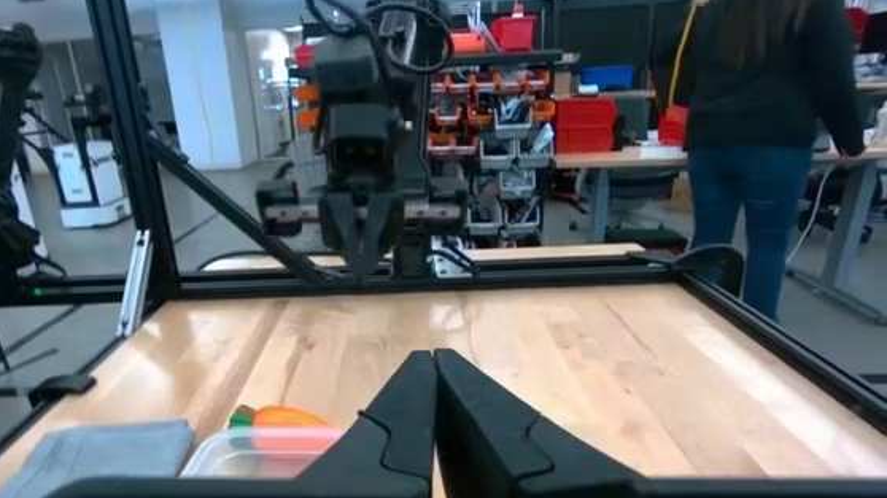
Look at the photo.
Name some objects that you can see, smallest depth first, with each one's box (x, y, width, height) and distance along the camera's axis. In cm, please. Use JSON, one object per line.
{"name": "clear plastic container", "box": [181, 426, 162, 53], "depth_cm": 36.6}
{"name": "orange storage bin", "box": [451, 32, 35, 22], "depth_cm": 202.5}
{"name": "gray storage bin", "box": [517, 142, 38, 27], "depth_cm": 202.9}
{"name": "gray storage bin", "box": [494, 108, 39, 32], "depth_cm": 203.5}
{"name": "red storage bin", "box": [491, 5, 45, 48], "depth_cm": 204.0}
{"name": "orange storage bin", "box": [467, 105, 27, 22], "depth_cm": 206.0}
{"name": "orange storage bin", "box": [531, 100, 25, 23], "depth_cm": 207.1}
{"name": "gray storage bin", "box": [478, 140, 40, 30], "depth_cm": 208.2}
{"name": "gray storage bin", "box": [498, 170, 39, 30], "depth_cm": 215.3}
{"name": "red storage bin", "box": [555, 97, 62, 33], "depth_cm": 219.5}
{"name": "red storage bin", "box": [555, 126, 59, 28], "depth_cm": 223.2}
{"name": "gray storage bin", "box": [504, 202, 38, 35], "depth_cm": 223.3}
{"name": "blue storage bin", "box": [580, 65, 56, 26], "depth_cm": 346.9}

